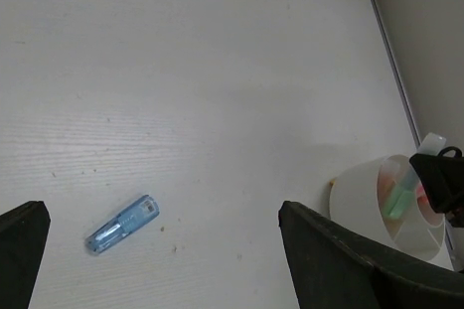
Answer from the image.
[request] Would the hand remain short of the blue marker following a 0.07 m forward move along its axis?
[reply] yes
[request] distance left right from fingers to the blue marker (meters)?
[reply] Close to 0.033 m left.
